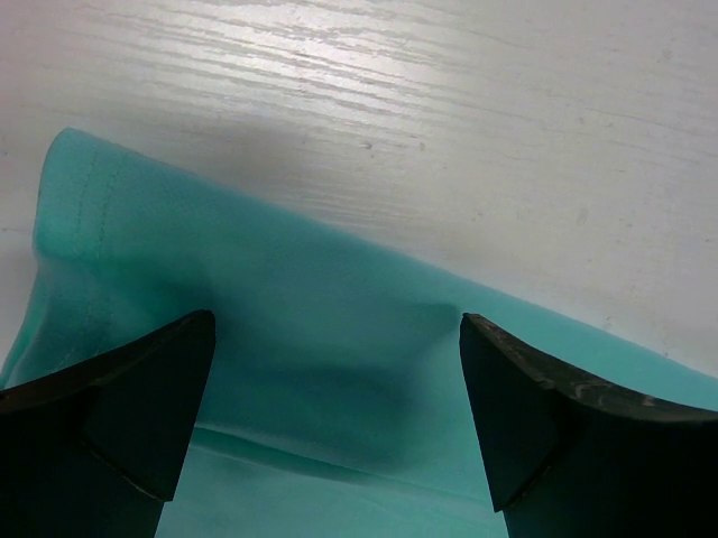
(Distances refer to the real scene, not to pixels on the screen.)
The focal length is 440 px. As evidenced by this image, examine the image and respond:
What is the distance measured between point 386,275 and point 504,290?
0.050m

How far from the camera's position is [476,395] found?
12.9cm

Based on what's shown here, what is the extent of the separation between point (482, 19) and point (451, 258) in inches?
3.19

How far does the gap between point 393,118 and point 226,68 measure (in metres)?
0.055

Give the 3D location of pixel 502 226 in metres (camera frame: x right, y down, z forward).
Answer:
(0.057, -0.018, 0.167)

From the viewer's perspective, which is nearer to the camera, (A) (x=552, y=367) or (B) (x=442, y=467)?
(A) (x=552, y=367)

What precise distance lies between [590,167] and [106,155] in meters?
0.169

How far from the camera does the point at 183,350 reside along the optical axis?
0.124 meters

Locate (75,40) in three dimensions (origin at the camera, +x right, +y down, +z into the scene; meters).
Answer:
(-0.077, -0.065, 0.122)

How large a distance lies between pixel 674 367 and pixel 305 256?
185 millimetres

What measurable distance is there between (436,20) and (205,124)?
80 mm

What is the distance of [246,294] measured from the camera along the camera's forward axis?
15.4 cm

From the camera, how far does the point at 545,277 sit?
178 millimetres

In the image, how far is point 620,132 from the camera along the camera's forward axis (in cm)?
16.5

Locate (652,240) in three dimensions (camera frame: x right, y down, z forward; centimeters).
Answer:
(12.7, -1.4, 18.3)

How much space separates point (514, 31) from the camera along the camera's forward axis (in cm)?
14.5

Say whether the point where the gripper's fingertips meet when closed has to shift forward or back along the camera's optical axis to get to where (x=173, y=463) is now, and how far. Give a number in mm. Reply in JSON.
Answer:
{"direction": "back", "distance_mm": 31}

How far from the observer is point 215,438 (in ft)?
0.550

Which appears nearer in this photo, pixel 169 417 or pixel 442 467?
pixel 169 417

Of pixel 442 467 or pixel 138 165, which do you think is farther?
pixel 442 467

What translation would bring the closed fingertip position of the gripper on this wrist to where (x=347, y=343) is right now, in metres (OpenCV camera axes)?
(0.004, 0.010, 0.017)

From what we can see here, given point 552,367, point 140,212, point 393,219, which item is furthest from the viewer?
point 393,219

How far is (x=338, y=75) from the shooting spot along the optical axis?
0.455 ft

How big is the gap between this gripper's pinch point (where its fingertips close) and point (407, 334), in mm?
36

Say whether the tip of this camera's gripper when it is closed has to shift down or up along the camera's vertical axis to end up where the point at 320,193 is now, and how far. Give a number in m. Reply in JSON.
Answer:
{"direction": "up", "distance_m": 0.044}

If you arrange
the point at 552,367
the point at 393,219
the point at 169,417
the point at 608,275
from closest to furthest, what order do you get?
the point at 552,367, the point at 169,417, the point at 393,219, the point at 608,275

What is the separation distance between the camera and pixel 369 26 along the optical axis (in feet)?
0.447
